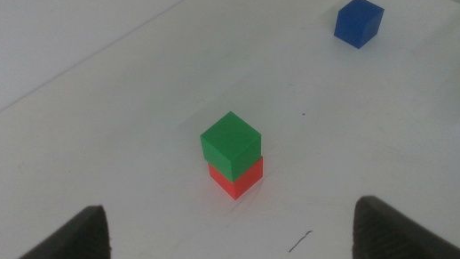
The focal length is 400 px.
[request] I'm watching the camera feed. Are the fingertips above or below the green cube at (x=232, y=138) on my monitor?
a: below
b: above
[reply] a
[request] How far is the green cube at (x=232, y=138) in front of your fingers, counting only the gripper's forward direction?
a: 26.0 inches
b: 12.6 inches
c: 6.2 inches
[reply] b
